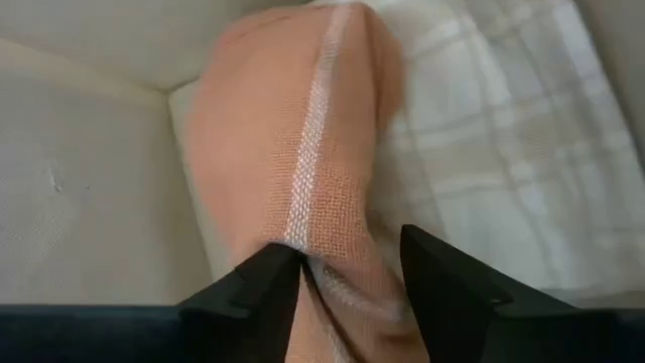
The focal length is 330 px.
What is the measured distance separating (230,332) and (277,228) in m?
0.06

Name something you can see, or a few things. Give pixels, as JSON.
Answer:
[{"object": "white checked cloth", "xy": [504, 151]}]

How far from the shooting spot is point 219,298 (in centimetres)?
5.8

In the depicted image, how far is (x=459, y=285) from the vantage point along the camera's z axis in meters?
0.07

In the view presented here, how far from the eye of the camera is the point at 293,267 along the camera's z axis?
0.273ft

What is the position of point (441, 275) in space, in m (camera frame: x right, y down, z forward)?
(0.028, 0.022, 0.077)

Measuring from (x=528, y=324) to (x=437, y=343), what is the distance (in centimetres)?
3.7

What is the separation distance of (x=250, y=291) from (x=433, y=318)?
4.9 centimetres

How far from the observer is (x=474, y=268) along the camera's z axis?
0.07 m

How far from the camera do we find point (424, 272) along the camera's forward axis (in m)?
0.09

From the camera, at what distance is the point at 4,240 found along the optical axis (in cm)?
13.6

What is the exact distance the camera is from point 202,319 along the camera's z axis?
0.04 metres

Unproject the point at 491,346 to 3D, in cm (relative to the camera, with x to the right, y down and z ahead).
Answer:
(3.1, 3.0, 6.0)

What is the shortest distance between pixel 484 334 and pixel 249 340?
0.04 meters

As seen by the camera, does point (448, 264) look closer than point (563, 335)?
No

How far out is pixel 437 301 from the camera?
81 millimetres
